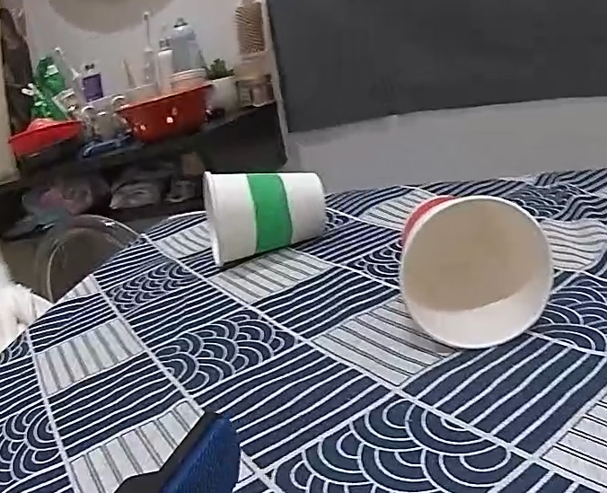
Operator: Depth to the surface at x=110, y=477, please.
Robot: 225 mm.
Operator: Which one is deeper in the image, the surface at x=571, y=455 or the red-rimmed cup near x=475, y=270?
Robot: The red-rimmed cup near x=475, y=270.
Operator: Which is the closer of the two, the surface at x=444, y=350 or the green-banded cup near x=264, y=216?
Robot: The surface at x=444, y=350.
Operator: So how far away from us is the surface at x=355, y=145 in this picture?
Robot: 1143 mm.
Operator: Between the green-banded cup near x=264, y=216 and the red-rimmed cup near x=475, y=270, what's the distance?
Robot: 199 mm.
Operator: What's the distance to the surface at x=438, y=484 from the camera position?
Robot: 181 mm.
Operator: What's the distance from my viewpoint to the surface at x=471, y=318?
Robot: 269 mm.
